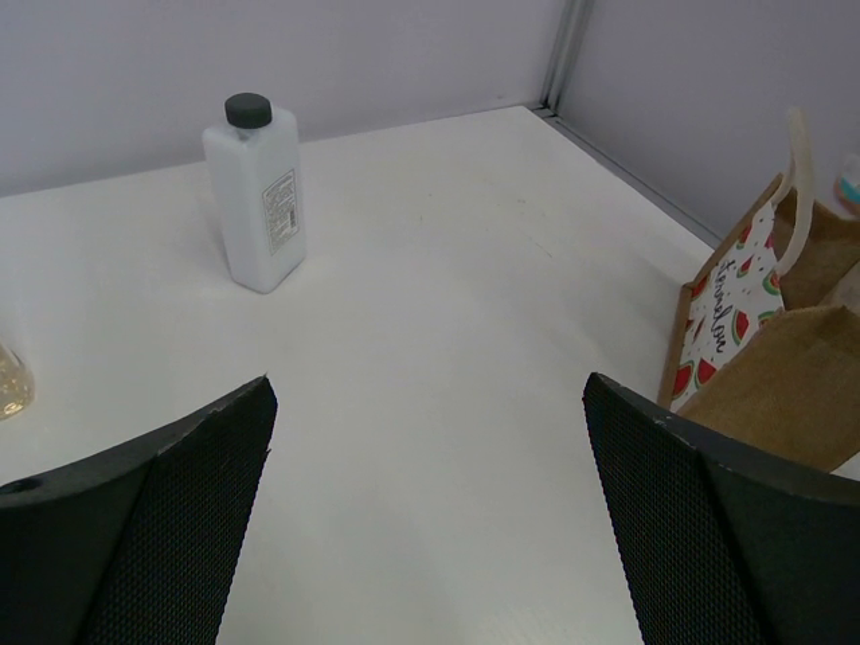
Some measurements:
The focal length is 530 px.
how long the bottle seen at 251,151 in real life Estimated 18.2 cm.
To grasp the bottle seen at 251,151, what opening width is needed? Around 7.6 cm, I'd say.
Distance from the bottle seen at 251,151 to the bag seen at 762,362? Looks like 42.5 cm.
Could you estimate how far the bottle seen at 251,151 is from the camera? That's 41.2 cm.
